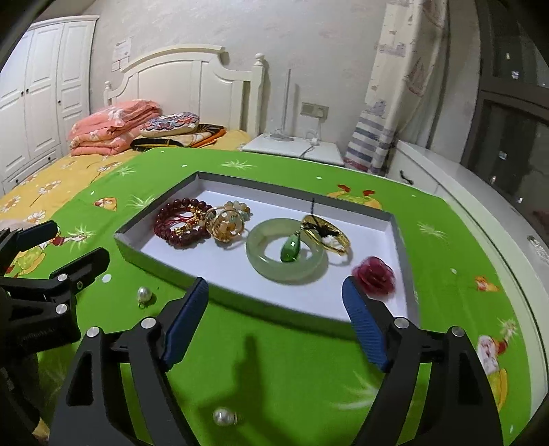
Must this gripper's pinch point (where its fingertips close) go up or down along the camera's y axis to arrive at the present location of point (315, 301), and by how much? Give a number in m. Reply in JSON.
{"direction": "down", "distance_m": 0.030}

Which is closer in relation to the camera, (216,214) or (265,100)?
(216,214)

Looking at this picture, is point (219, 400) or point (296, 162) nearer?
point (219, 400)

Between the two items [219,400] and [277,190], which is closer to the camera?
[219,400]

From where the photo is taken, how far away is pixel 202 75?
1123 millimetres

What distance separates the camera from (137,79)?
113.9cm

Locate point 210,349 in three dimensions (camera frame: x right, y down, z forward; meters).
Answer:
(-0.049, 0.092, 0.135)

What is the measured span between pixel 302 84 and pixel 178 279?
1.364 metres

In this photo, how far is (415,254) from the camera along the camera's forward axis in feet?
0.784

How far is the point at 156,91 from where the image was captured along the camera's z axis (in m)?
1.206

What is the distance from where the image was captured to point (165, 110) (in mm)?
1295

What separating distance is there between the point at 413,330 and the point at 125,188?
0.425 m

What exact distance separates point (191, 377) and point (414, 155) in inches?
32.31

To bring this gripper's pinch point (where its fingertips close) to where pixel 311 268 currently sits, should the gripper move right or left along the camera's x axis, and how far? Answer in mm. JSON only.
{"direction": "right", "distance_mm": 32}

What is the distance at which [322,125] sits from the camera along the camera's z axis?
1251 millimetres

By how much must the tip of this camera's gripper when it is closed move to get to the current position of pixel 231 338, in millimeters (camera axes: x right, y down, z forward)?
(-36, 50, 15)

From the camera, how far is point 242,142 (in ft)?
3.784

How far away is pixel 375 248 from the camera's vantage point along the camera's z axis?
0.240 meters

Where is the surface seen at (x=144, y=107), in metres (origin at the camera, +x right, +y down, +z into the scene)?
(-0.942, -0.854, 1.123)

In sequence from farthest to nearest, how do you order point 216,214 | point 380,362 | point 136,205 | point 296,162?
point 296,162 → point 136,205 → point 216,214 → point 380,362

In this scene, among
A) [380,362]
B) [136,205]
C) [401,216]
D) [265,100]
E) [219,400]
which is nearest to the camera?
[380,362]

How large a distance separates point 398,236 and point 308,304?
0.137 metres

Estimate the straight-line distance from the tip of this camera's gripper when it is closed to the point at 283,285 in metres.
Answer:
0.062

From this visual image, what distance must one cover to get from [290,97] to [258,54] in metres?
0.368

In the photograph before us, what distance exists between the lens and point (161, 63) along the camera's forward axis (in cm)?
106.0

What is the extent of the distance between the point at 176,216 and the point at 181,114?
1183 millimetres

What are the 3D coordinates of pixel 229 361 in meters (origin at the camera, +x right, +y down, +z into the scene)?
(-0.034, 0.098, 0.129)
